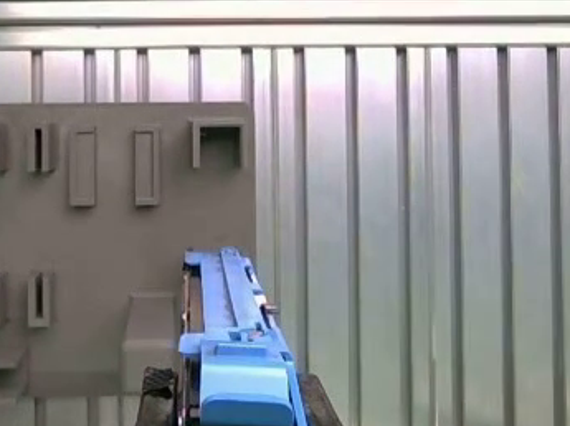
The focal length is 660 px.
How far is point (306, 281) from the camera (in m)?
0.499
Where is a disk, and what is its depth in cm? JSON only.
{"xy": [223, 312], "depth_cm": 17.2}
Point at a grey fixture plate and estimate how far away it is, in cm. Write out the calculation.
Location: (109, 213)
Edges: (113, 105), (116, 394)
Size in the image = sqrt((116 - 113)**2 + (394 - 105)**2) = 289 px
Actual size ~ 21.5 cm
Depth = focal length * actual size / size in the image = 660 * 21.5 / 289 = 49.1 cm
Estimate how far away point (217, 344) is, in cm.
13.9
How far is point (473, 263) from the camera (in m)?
0.504
